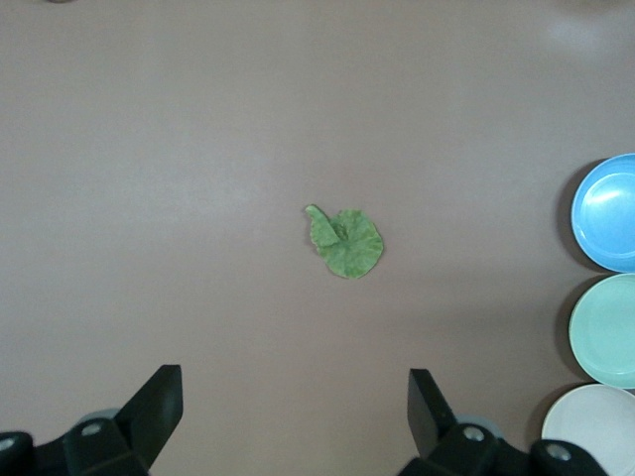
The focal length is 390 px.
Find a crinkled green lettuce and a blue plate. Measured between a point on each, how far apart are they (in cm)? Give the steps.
Crinkled green lettuce: pixel (347, 240), depth ≈ 65.8 cm
Blue plate: pixel (602, 210), depth ≈ 64.4 cm
Gap in the image plane ≈ 43.4 cm
Depth gap = 65.8 - 64.4 = 1.4 cm
Distance = sqrt(gap in the image plane^2 + depth gap^2) = sqrt(43.4^2 + 1.4^2) = 43.4 cm
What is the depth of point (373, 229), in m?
0.656
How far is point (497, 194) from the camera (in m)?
0.656
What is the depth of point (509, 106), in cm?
64.9
